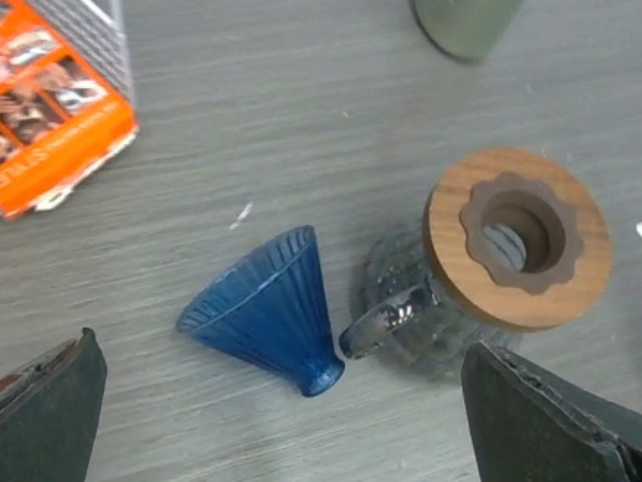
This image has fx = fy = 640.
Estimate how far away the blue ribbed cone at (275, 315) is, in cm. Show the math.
Physical span ≈ 7.8 cm
Opposite edges: (251, 363), (315, 238)
Apparent span = sqrt((315 - 251)^2 + (363 - 238)^2) = 140 px
Depth = focal length * physical span / apparent span = 640 * 7.8 / 140 = 35.7 cm
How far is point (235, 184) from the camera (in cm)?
42.7
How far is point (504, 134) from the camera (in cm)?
48.1
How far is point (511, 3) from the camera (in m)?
0.443
